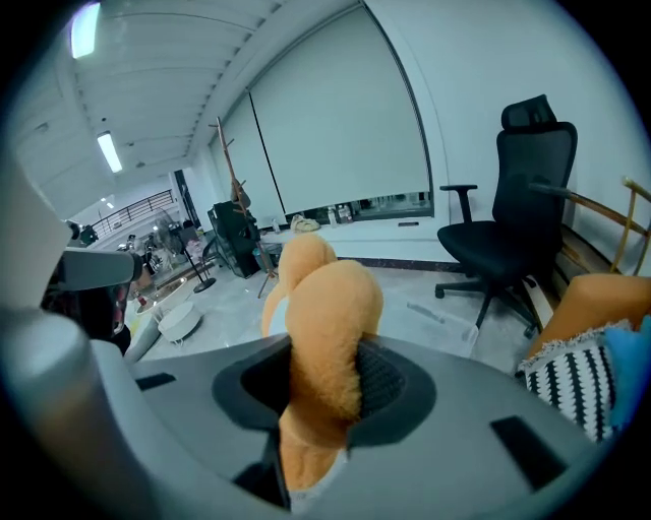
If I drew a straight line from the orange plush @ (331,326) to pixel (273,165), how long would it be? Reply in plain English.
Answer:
It comes to 2.1 metres.
